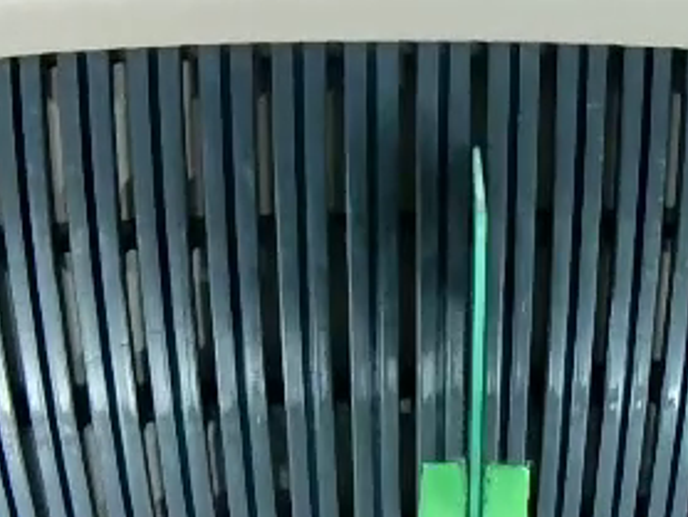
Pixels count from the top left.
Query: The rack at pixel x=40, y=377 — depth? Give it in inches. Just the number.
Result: 8.2
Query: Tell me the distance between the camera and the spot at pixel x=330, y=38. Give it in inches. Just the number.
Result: 8.3
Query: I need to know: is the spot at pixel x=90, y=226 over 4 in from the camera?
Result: yes
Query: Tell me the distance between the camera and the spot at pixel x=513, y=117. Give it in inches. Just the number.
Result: 7.7
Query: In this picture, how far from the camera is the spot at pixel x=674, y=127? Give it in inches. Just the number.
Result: 7.8
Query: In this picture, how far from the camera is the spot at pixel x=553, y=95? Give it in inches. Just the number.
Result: 7.7
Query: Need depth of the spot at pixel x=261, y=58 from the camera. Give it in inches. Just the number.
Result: 7.6
